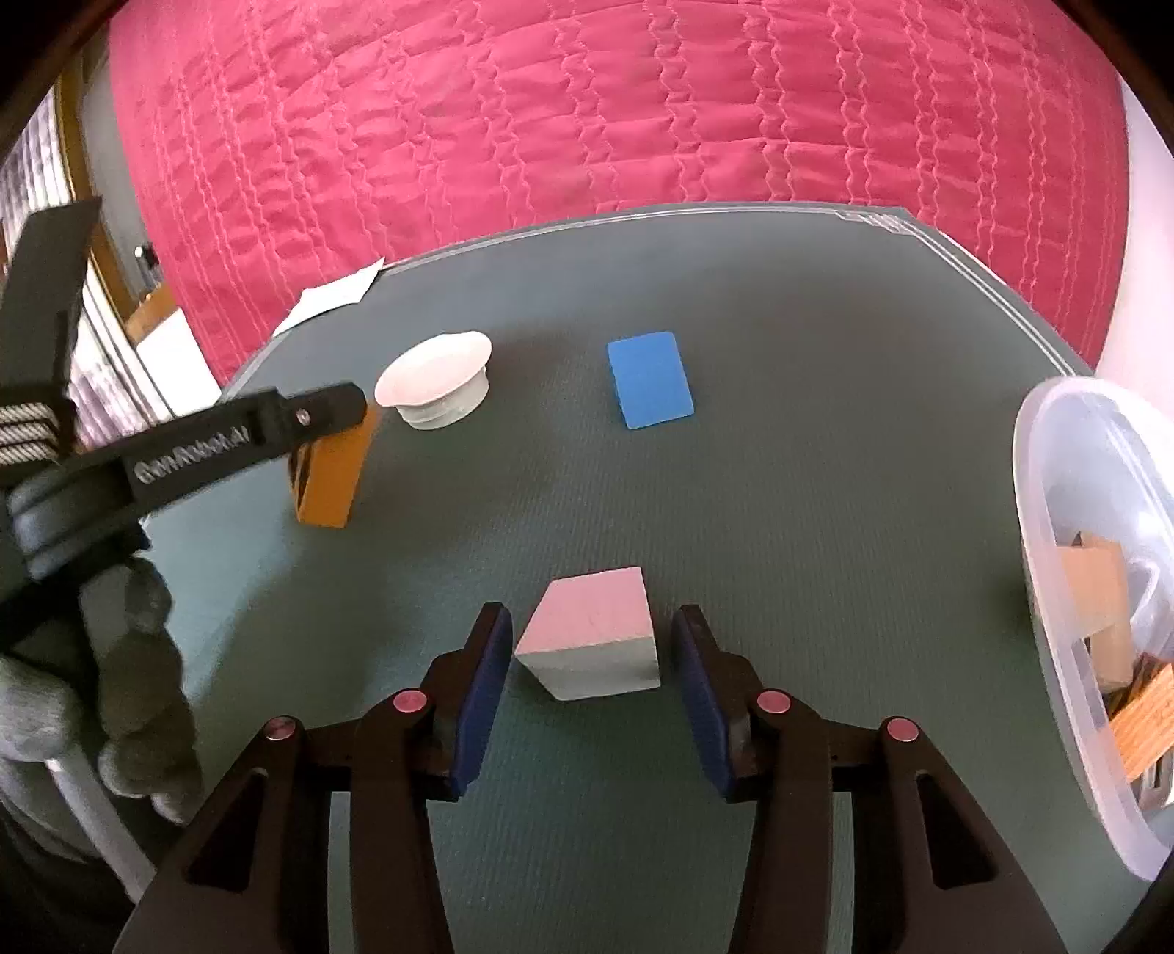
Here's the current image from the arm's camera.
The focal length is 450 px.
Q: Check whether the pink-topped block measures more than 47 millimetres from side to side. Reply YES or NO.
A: NO
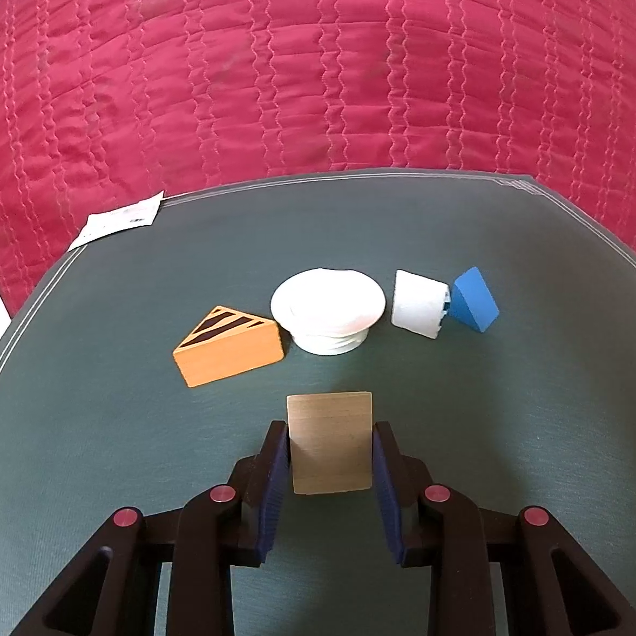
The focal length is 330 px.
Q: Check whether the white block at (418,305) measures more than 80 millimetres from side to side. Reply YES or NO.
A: NO
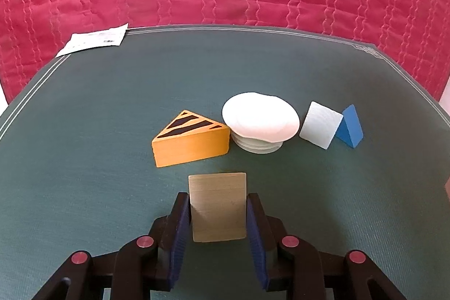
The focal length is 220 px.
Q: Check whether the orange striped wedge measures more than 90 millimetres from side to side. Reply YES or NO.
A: NO
